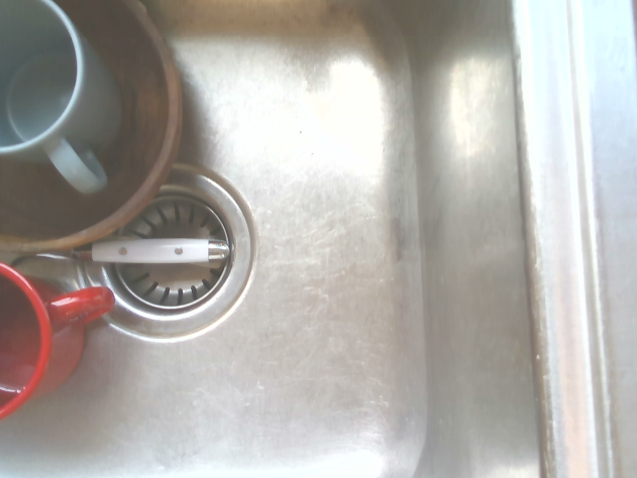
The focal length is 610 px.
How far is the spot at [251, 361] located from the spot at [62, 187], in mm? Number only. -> 163
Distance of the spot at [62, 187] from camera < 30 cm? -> no
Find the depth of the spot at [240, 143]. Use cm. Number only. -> 40.9
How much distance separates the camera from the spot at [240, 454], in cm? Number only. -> 39.8
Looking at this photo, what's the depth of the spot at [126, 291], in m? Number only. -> 0.415
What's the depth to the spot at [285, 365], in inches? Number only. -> 15.8
